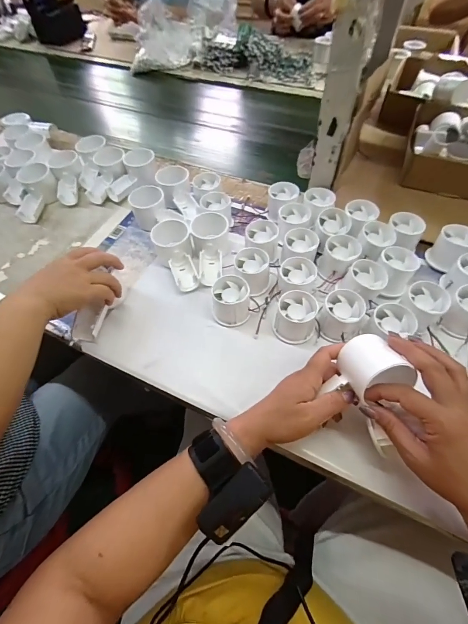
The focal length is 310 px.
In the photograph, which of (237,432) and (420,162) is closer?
(237,432)

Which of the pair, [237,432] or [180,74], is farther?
[180,74]

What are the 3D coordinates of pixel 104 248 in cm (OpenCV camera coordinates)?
(-22.4, -11.1, 53.9)

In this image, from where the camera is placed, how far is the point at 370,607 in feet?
1.232

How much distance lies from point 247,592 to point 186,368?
250 mm

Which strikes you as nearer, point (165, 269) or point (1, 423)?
point (1, 423)

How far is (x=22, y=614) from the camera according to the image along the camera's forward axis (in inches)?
8.94

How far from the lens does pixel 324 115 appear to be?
44.9cm

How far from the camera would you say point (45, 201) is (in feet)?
1.947

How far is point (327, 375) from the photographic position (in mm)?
346

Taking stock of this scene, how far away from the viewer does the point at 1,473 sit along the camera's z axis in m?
0.449

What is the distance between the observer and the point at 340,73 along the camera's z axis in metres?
0.404

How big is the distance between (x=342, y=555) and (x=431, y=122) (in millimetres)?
822

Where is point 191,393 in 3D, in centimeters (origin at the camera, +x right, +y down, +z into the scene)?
(-5.3, 10.3, 39.1)

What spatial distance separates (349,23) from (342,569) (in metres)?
0.681

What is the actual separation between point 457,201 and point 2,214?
85.6 centimetres

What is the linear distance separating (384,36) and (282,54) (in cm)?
34.9

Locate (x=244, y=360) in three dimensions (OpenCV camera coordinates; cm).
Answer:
(1.4, 6.4, 41.4)

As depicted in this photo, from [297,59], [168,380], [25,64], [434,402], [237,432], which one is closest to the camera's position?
[434,402]

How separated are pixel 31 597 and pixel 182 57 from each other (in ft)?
4.083

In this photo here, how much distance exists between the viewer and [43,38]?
1124 millimetres

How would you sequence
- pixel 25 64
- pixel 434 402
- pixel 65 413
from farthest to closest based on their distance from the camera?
pixel 25 64 > pixel 65 413 > pixel 434 402

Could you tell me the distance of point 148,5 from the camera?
91.3cm
